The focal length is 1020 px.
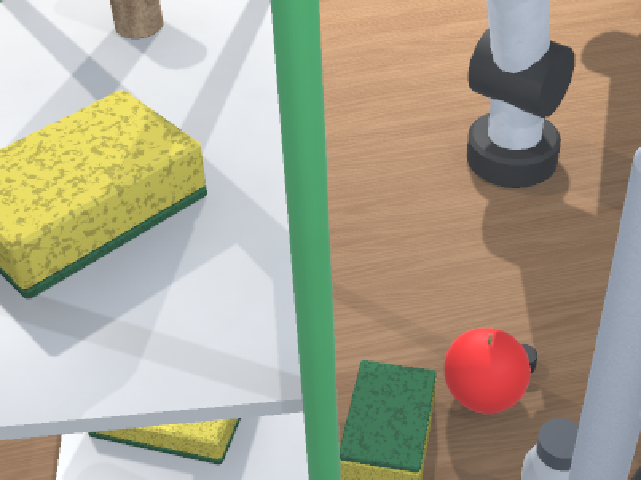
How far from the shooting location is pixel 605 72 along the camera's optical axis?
111.4 cm

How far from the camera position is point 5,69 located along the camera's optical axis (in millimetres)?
626

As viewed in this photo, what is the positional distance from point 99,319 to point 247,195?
0.106m

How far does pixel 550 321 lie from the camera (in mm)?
852

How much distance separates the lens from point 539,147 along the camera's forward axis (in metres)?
0.966

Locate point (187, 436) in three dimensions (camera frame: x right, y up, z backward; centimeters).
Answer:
(-9.5, -14.0, -73.8)

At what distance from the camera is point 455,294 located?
87.9 cm

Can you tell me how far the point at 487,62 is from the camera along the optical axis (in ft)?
3.003

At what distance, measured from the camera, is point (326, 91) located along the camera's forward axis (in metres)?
1.108

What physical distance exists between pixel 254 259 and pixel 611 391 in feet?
0.577

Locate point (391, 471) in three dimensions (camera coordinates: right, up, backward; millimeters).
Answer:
(50, -161, -722)

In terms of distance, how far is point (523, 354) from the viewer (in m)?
0.763

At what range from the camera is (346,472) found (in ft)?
2.412

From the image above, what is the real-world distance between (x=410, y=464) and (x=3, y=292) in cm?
34.1

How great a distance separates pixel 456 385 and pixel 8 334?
1.273 feet

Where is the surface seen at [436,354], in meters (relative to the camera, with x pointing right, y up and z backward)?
(0.094, -0.093, -0.830)
